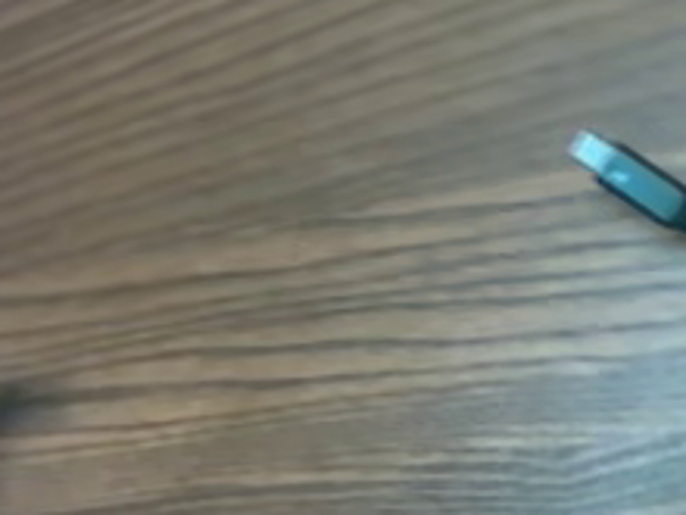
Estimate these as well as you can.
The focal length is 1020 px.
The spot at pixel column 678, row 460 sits 23.6 cm from the camera.
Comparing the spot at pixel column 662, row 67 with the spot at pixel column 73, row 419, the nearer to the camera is the spot at pixel column 662, row 67.
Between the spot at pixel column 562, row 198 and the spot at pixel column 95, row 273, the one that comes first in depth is the spot at pixel column 562, row 198.
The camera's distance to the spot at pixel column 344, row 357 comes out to 28.6 cm.
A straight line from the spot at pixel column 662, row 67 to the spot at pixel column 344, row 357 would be 11.7 cm long.
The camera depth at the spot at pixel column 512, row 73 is 28.0 cm.
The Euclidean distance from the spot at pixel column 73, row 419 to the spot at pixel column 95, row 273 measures 4.4 cm.
